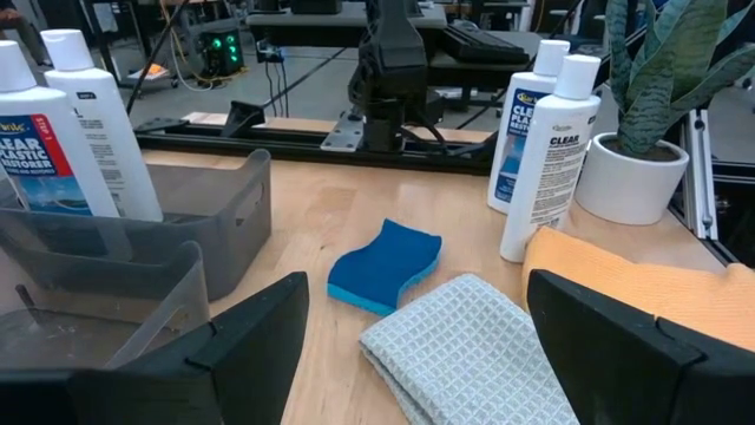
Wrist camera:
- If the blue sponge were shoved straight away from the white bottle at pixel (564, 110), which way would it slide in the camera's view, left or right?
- Left
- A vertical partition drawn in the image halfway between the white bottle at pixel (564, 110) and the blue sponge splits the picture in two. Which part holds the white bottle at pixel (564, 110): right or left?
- Right
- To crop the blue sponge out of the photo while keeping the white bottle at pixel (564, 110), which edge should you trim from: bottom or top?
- Bottom
